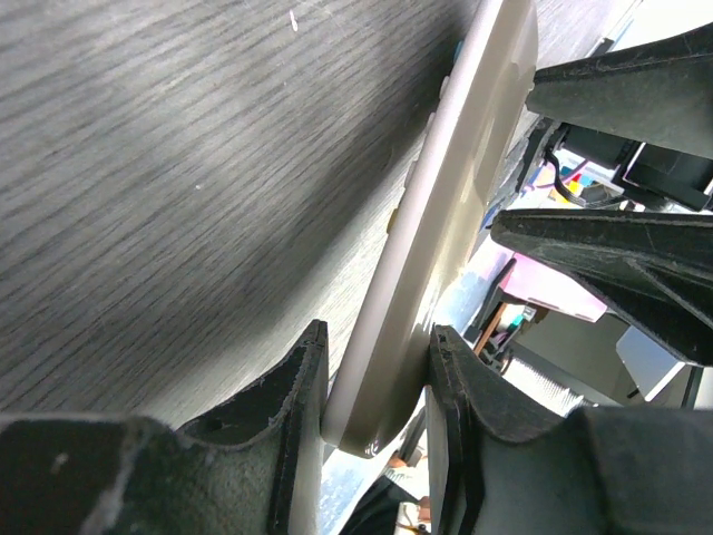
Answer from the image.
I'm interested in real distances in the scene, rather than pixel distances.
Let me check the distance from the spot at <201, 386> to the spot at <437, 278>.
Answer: 6.6 centimetres.
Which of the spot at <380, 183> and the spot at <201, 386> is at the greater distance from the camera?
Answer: The spot at <380, 183>.
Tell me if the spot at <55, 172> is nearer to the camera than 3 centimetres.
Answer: No.
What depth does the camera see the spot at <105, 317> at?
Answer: 8.4 centimetres.
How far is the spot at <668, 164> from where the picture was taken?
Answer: 37.8 centimetres.
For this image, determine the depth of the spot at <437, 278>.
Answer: 11.9 centimetres.
